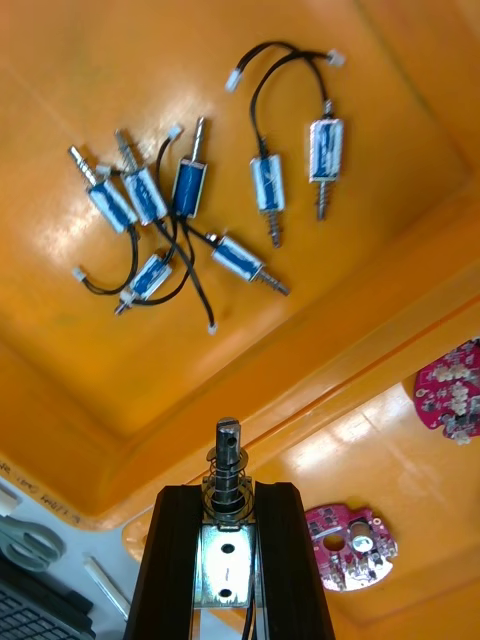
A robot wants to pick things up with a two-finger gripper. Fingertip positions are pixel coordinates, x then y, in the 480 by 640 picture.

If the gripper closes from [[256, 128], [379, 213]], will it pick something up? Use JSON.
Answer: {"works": false, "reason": "blocked"}

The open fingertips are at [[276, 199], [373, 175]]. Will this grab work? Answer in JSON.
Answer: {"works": false, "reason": "blocked"}

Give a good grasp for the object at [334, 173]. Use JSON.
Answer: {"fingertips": [[308, 245], [331, 86]]}

